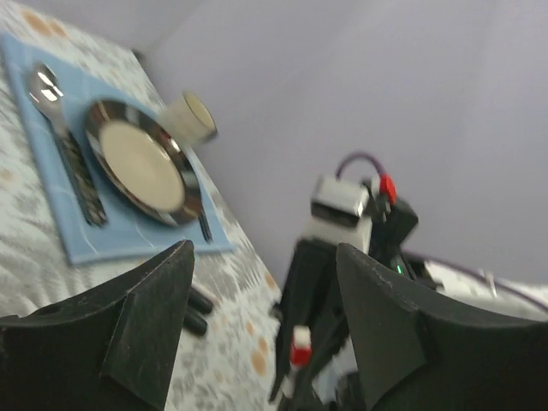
Question: From the camera, how far is point 225,118 in cm?
Answer: 75.5

Question: From where the camera is, is point 91,272 the more distant one compared to point 523,227?
Answer: No.

Question: how far is point 225,118 from point 523,227 in real life
Give it in cm.
Answer: 63.6

Question: What's the distance from my viewpoint to point 123,348 in cm?
Answer: 8.0

Question: How far off is point 258,165 from whoever took this picture in cm?
Answer: 75.2

Question: Estimate how far from the lens point 436,181 is. Give it in cm.
Answer: 65.9

Question: How much distance separates the camera from point 499,265 in cm?
Answer: 65.0

